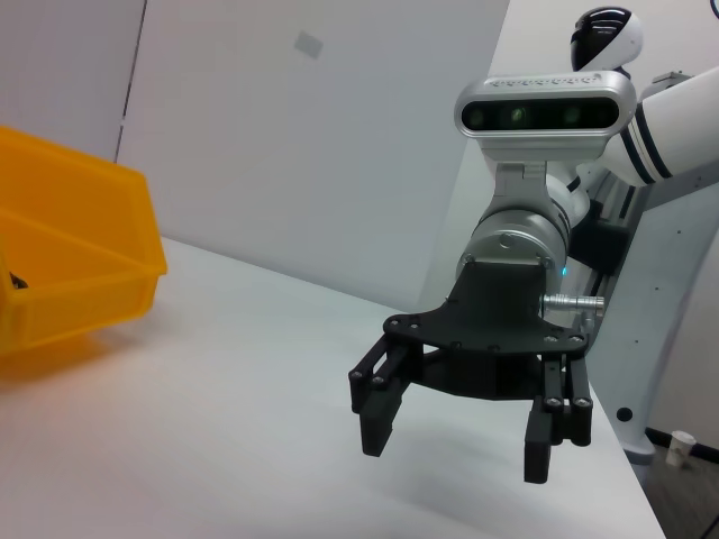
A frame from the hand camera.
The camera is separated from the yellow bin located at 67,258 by 50.1 cm.
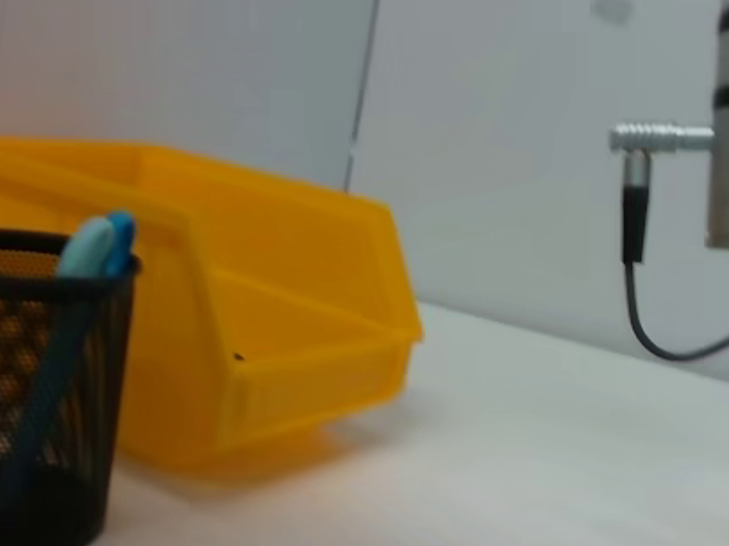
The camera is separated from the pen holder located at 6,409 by 38.0 cm.
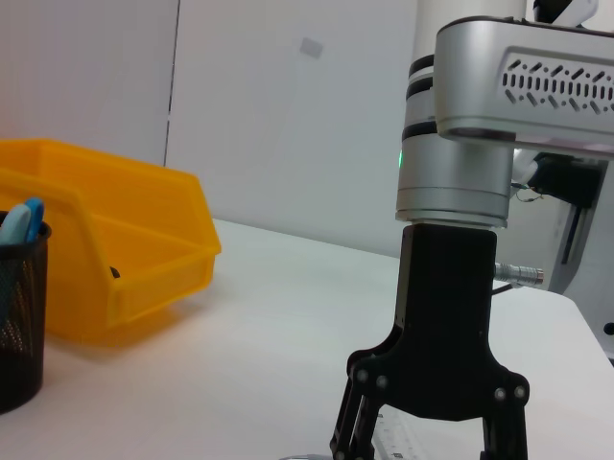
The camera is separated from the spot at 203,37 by 82.9 cm.
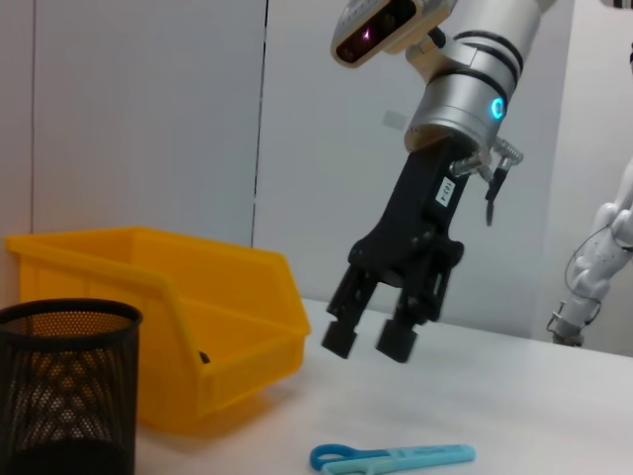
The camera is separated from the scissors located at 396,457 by 42.1 cm.
